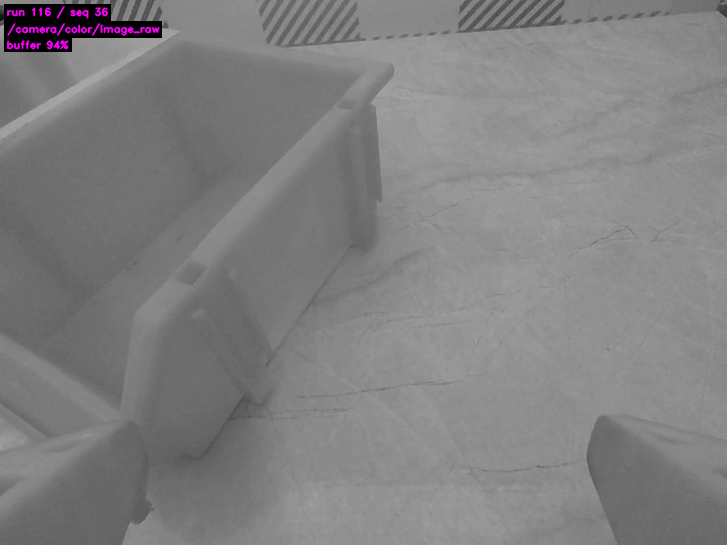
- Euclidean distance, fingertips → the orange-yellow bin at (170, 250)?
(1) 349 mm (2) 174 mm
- (2)
